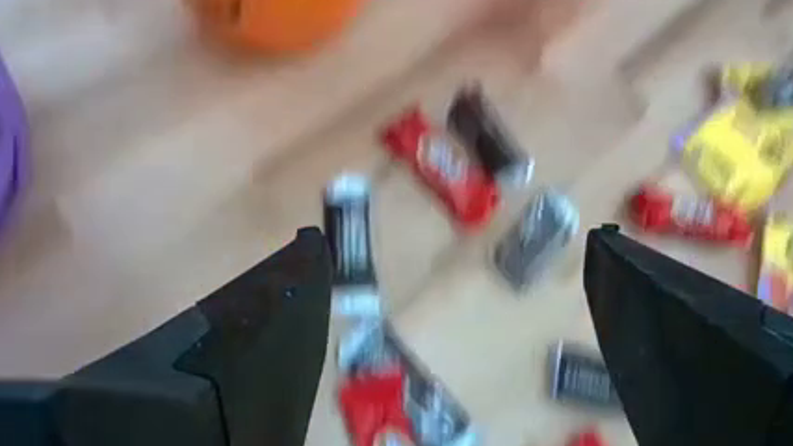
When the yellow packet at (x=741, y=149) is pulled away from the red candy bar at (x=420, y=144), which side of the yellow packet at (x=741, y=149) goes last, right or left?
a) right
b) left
b) left
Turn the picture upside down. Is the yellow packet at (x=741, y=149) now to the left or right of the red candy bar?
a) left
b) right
a) left
